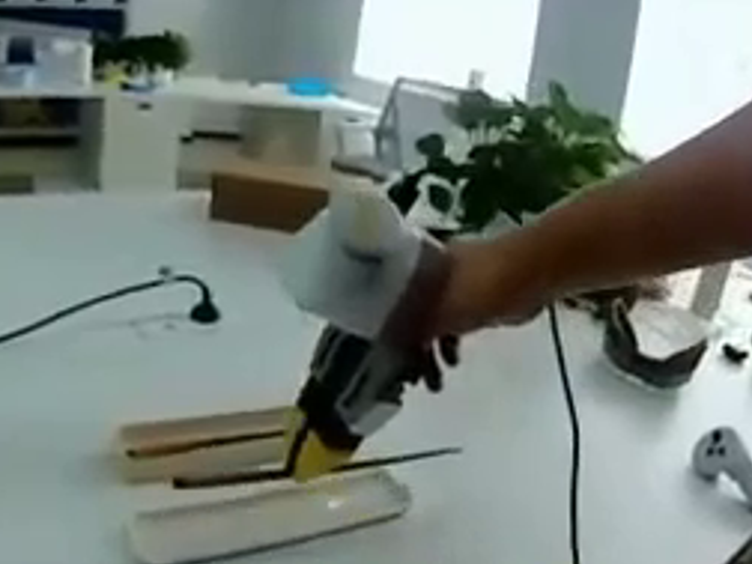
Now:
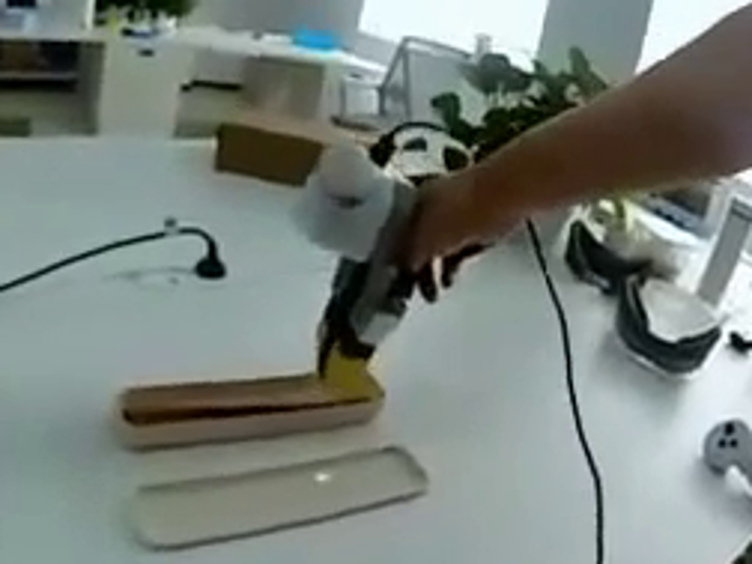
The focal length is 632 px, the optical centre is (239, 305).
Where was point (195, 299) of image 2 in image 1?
[191, 343]
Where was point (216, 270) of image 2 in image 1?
[210, 315]
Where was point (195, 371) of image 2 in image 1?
[191, 408]
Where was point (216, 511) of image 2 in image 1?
[210, 533]
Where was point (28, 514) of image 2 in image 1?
[35, 539]
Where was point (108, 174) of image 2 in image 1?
[108, 227]
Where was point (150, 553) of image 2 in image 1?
out of view
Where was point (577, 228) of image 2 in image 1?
hidden
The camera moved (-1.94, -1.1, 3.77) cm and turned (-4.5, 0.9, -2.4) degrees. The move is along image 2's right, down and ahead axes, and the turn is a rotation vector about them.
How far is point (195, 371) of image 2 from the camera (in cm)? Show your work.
Match in image 1: (191, 408)
Lens distortion: small
With the camera's turn undone = (191, 408) rotated by (4.5, -0.9, 2.4) degrees = (178, 355)
Disparity in x = 178 - 195 = -17 px
Pixels from centre = 178 - 239 = -61 px
Depth = (focal length · move right - pixels from centre · move ahead) / disparity = (632 · (-1.94) - (-61) · 3.77) / (-17) = (-1226.08 - (-229.97)) / (-17) = -996.11 / (-17) = 58.6 cm
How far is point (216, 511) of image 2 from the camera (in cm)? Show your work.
Match in image 1: (210, 533)
Lens distortion: too large to triangulate
Estimated depth ≈ 43.4 cm
